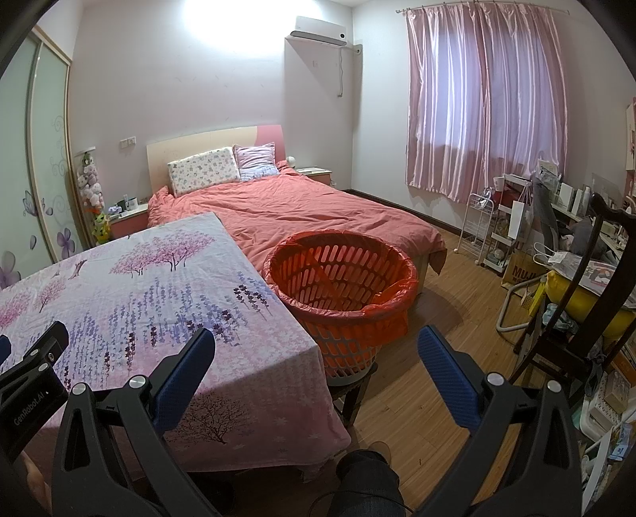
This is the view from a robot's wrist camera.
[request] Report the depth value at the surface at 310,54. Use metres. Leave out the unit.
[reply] 2.191
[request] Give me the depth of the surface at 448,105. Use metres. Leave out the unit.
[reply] 1.796
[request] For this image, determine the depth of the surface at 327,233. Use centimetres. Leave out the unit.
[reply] 53.2
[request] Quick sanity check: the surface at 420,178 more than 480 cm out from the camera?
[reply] No
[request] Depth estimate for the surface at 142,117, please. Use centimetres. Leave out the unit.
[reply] 157.5
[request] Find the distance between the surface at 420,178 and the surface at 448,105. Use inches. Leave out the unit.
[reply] 35.0
